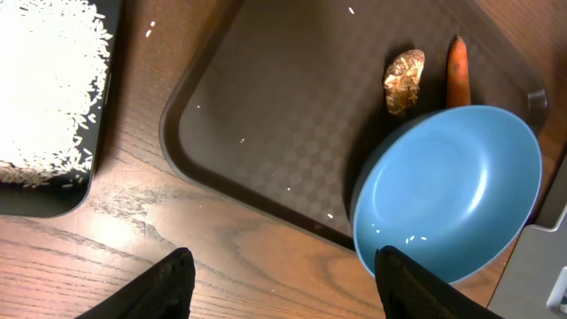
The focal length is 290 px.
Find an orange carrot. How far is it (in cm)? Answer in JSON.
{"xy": [457, 61], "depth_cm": 30.9}
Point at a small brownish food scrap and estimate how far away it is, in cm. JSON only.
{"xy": [402, 76], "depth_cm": 28.2}
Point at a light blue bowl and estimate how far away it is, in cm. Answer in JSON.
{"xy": [447, 186], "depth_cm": 33.4}
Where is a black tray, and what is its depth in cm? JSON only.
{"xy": [276, 123], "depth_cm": 27.0}
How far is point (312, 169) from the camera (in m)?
0.291
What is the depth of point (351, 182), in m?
0.309
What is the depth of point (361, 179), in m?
0.284
